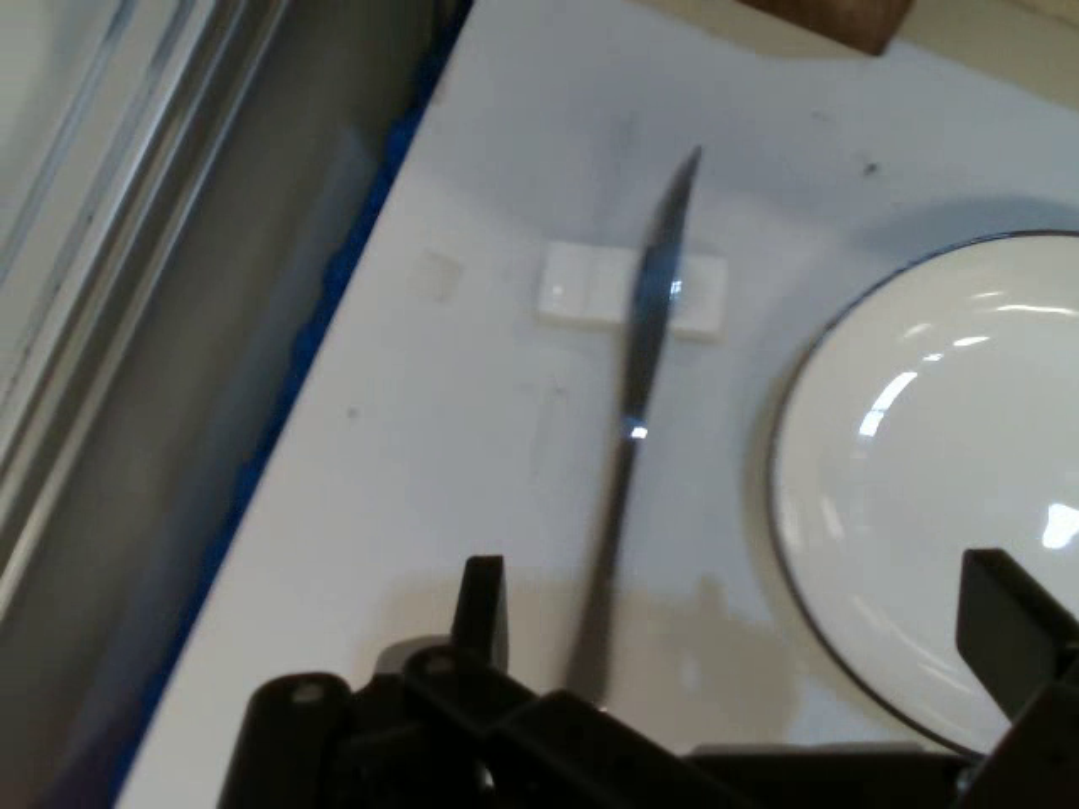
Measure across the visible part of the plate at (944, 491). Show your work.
Actual size ≈ 16.4 cm
Edges: (923, 260), (923, 732)
Size in pixels = 732 − 260 = 472 px
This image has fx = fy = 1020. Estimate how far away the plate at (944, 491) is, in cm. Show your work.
Depth = focal length × actual size ÷ size in pixels = 1020 × 16.4 ÷ 472 = 35.4 cm
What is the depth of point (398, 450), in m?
0.43
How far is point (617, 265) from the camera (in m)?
0.41
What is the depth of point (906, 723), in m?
0.35
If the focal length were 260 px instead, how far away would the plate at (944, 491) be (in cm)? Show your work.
Depth = focal length × actual size ÷ size in pixels = 260 × 16.4 ÷ 472 = 9.0 cm
